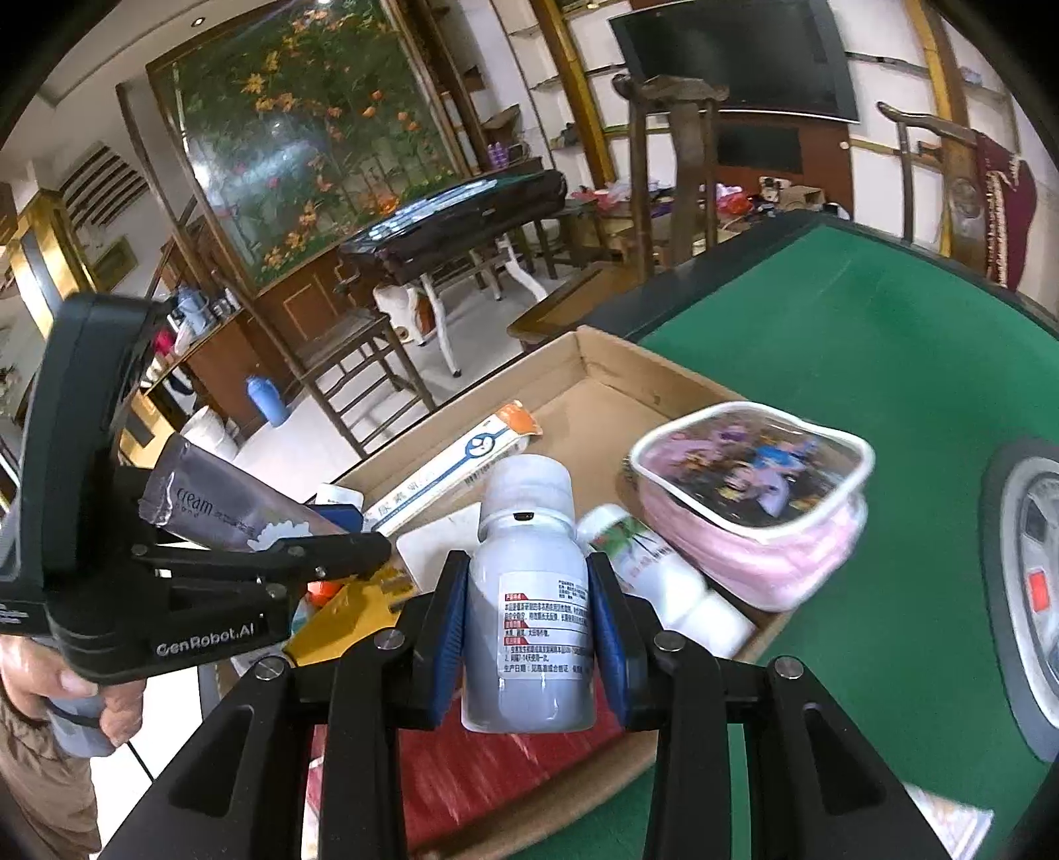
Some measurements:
If a robot asked for the item further left, in the camera's view, chose wrongly, which did it take, the pink pouch or the white bottle near (525,588)?
Answer:
The pink pouch.
As a shutter curtain closes across the frame starting from the left, which is hidden last, the white bottle near (525,588) or the pink pouch?
Answer:
The pink pouch.
